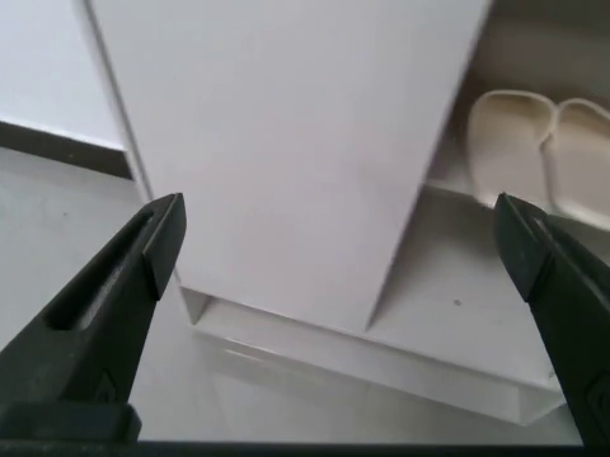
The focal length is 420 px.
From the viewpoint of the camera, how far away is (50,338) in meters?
0.077

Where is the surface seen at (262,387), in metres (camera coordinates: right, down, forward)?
(-0.064, 0.241, 0.625)

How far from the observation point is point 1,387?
0.224ft

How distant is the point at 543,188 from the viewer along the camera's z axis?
14.50 inches

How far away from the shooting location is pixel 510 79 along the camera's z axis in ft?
1.689

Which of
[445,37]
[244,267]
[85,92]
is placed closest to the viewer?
[445,37]

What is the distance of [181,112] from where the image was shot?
13.43 inches

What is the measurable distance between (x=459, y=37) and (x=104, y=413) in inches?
10.38

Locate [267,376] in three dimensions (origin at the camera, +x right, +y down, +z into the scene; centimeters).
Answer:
(-5.7, 22.7, 63.6)

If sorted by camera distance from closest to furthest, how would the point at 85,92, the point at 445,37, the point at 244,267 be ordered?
1. the point at 445,37
2. the point at 244,267
3. the point at 85,92

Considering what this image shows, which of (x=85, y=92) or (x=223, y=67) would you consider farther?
(x=85, y=92)

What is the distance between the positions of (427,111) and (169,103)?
203 mm

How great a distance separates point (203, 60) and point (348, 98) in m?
0.109

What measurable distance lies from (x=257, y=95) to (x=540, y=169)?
271mm

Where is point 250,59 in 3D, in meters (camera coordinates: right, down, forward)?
(-0.038, -0.119, 0.290)

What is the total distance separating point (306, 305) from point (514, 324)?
274 mm

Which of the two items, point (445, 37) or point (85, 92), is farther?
point (85, 92)

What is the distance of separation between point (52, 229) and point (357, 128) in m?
0.707

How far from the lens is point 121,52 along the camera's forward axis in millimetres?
313

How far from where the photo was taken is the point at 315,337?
0.652 meters

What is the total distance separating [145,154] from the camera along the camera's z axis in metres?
0.387

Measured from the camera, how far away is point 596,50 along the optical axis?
458 millimetres

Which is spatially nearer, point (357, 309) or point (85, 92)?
point (357, 309)
